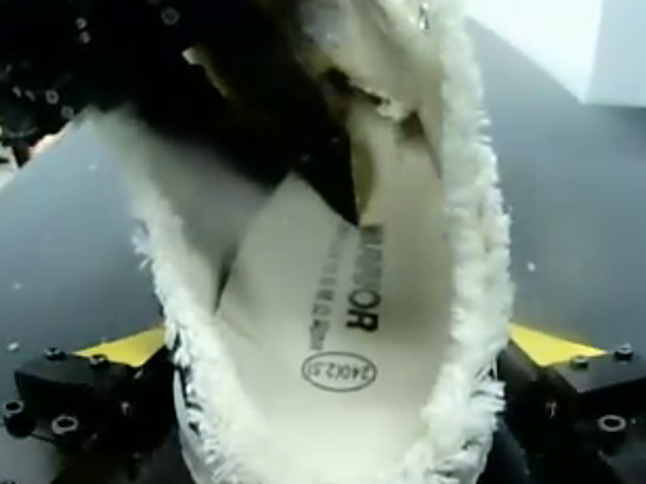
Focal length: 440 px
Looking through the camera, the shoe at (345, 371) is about 10.3 centimetres away.
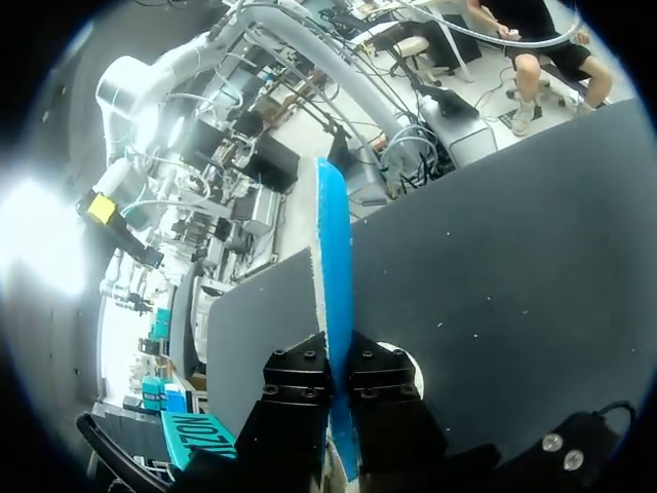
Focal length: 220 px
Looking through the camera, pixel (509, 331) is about 11.2 centimetres away.
